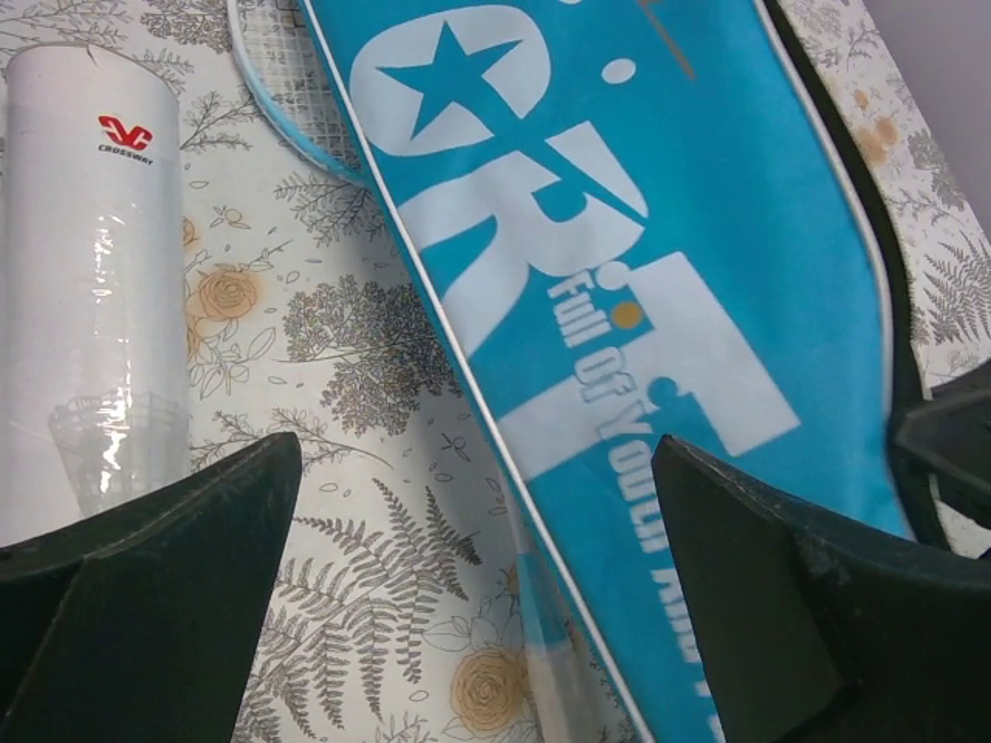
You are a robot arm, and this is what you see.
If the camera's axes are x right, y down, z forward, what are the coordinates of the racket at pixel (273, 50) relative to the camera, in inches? (-4.8, -7.5, 13.8)
